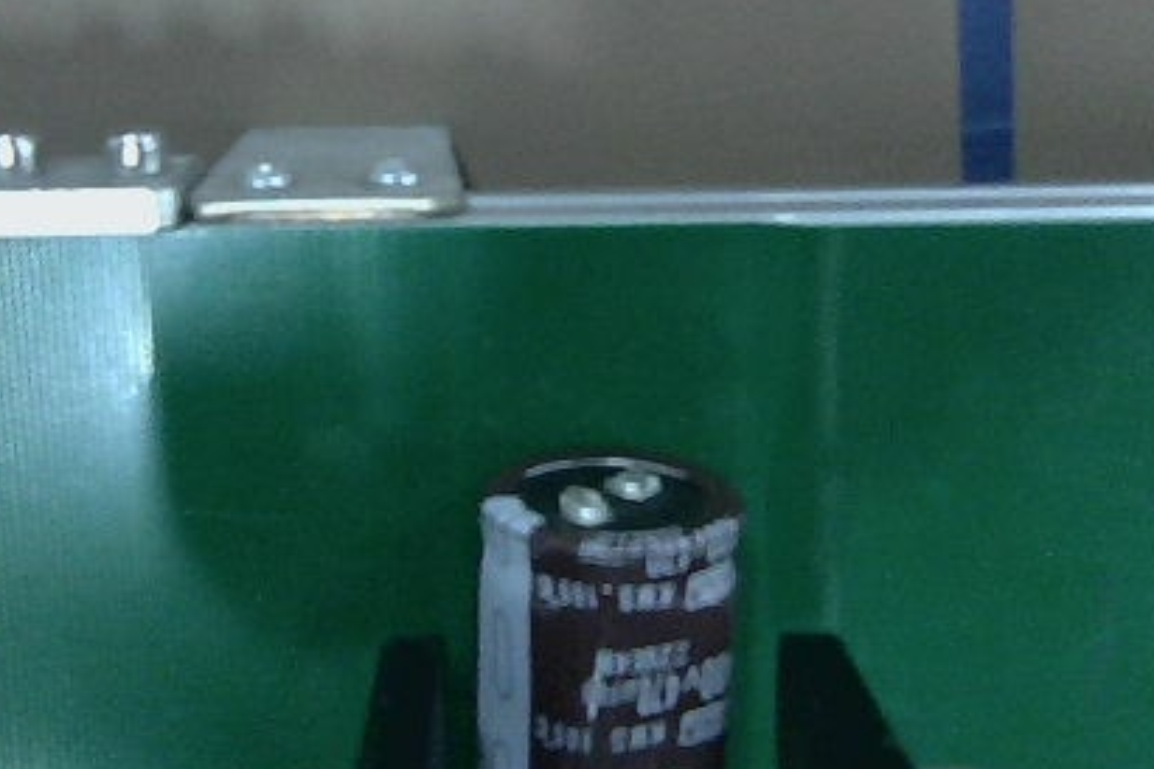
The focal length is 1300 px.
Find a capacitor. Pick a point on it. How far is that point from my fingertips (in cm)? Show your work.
Where the fingertips would meet: at (607, 712), depth: about 16.0 cm
Capacitor: at (607, 551), depth: about 13.5 cm
Forward = object depth - fingertip depth = 13.5 - 16.0 = -2.5 cm
Right of the fingertips: about -0.2 cm
Down from the fingertips: about -2.6 cm
Distance = sqrt(forward^2 + right^2 + down^2) = sqrt((-2.5)^2 + (-0.2)^2 + (-2.6)^2) = 3.6 cm
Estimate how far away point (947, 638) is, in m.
0.173
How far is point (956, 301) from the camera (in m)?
0.163
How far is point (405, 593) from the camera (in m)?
0.167
